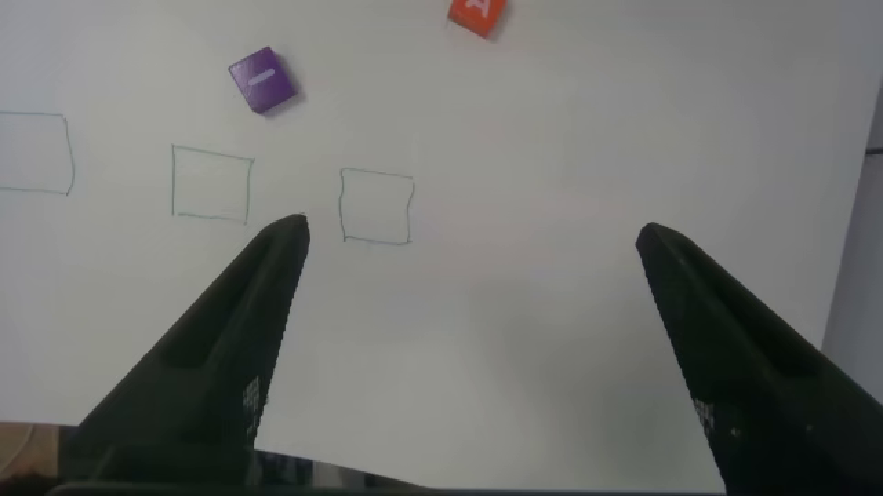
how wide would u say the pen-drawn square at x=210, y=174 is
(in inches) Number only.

1.9

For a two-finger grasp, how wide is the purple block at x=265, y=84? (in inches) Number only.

1.2

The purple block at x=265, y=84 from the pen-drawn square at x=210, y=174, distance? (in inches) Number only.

2.8

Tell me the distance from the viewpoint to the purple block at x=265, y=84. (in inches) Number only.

11.0

